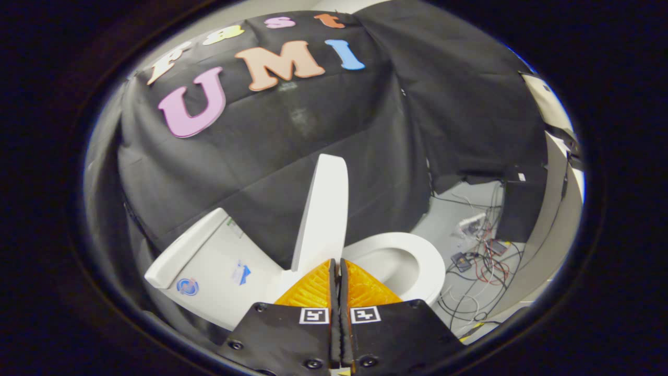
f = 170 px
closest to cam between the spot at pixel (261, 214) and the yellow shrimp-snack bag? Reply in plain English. I don't see the yellow shrimp-snack bag anywhere in the frame.
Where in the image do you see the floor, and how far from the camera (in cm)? (449, 219), 88.1 centimetres
